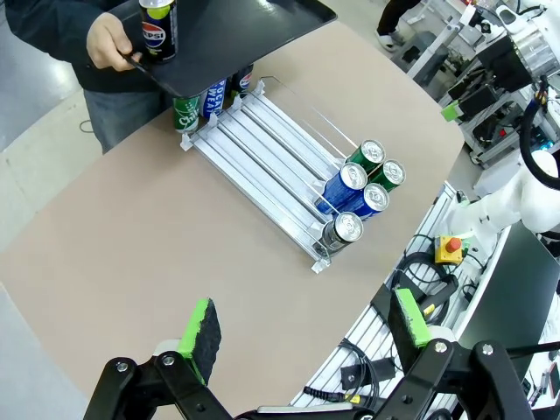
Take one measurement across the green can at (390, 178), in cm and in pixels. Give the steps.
Physical span ≈ 4.9 cm
Edge pixels: (379, 167), (398, 186)
Span in pixels = √((398 − 379)² + (186 − 167)²) = 27 px
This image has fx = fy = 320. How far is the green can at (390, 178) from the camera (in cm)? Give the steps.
Depth = focal length × physical span ÷ span in pixels = 320 × 4.9 ÷ 27 = 58.1 cm
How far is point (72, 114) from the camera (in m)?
1.472
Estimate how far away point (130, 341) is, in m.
0.480
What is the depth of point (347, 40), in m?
0.889
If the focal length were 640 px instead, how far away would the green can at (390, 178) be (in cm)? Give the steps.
Depth = focal length × physical span ÷ span in pixels = 640 × 4.9 ÷ 27 = 116.1 cm
